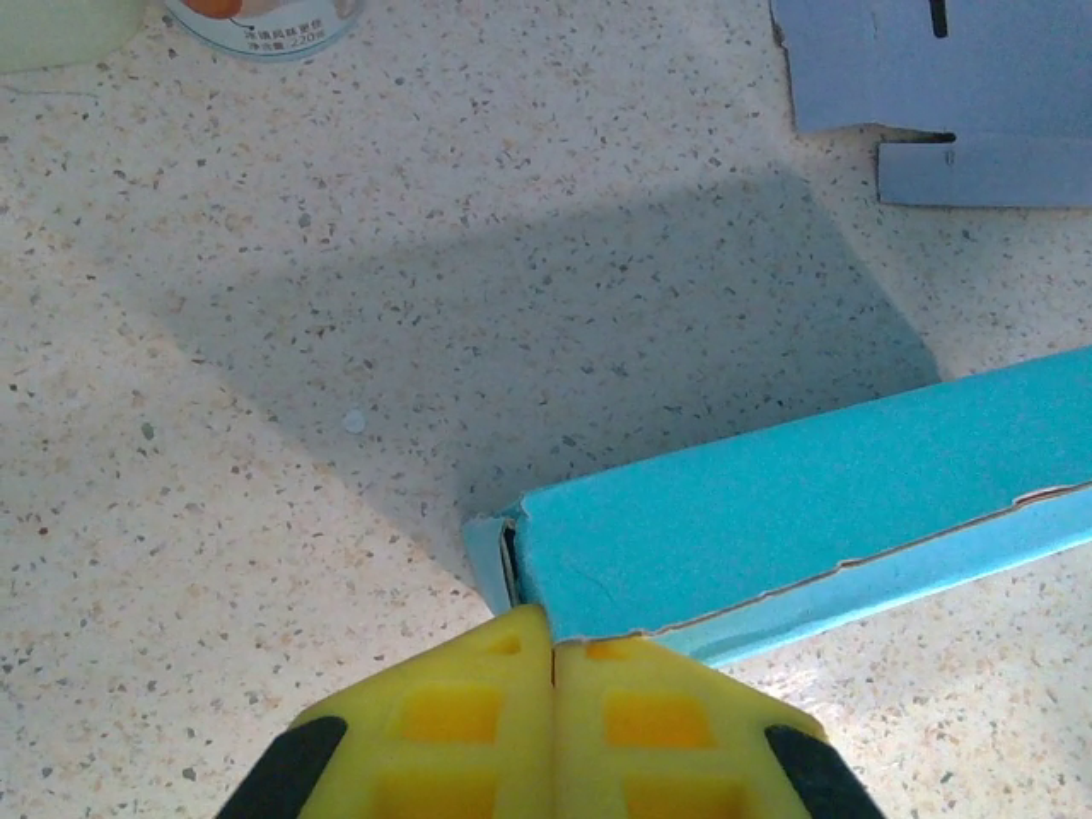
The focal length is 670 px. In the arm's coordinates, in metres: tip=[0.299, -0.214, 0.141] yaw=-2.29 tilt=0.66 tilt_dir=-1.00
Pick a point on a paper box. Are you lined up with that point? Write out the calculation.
Paper box: at (726, 550)
Spot straight below the gripper: (474, 572)
Error right in the image ~ 0.025 m
Error up in the image ~ 0.014 m
Image right, in the arm's axes = (cos(yaw), sin(yaw)) = (cos(-2.29), sin(-2.29)) = (-0.659, -0.752)
Image up, in the arm's axes = (-sin(yaw), cos(yaw)) = (0.752, -0.659)
Move = error right * image right + error up * image up = 0.025 * (-0.659, -0.752) + 0.014 * (0.752, -0.659) = (-0.006, -0.028) m
Target = tip + move = (0.299, -0.214) + (-0.006, -0.028) = (0.293, -0.242) m
Distance to move = sqrt((-0.006)**2 + (-0.028)**2) = 0.029 m
Lined up (within 0.02 m)? 0.029 >= 0.02, so no
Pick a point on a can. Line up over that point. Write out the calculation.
Can: at (260, 29)
Spot straight below the gripper: (474, 572)
Error right in the image ~ -0.076 m
Error up in the image ~ 0.176 m
Image right, in the arm's axes = (cos(yaw), sin(yaw)) = (cos(-2.29), sin(-2.29)) = (-0.659, -0.752)
Image up, in the arm's axes = (-sin(yaw), cos(yaw)) = (0.752, -0.659)
Move = error right * image right + error up * image up = -0.076 * (-0.659, -0.752) + 0.176 * (0.752, -0.659) = (0.182, -0.059) m
Target = tip + move = (0.299, -0.214) + (0.182, -0.059) = (0.481, -0.273) m
Distance to move = sqrt(0.182**2 + (-0.059)**2) = 0.191 m
Lined up before moving (within 0.02 m)? 0.191 >= 0.02, so no
